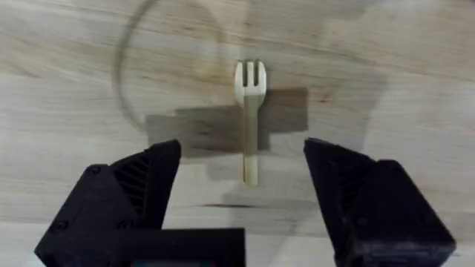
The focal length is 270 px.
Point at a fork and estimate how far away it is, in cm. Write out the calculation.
Pixel: (249, 122)
Edges: (250, 60), (250, 185)
Apparent span = 185 − 60 = 125 px
Actual span ≈ 11.4 cm
Depth = focal length × actual span ÷ apparent span = 270 × 11.4 ÷ 125 = 24.6 cm
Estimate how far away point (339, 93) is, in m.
0.23
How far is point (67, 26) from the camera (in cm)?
19.2
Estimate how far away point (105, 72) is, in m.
0.21
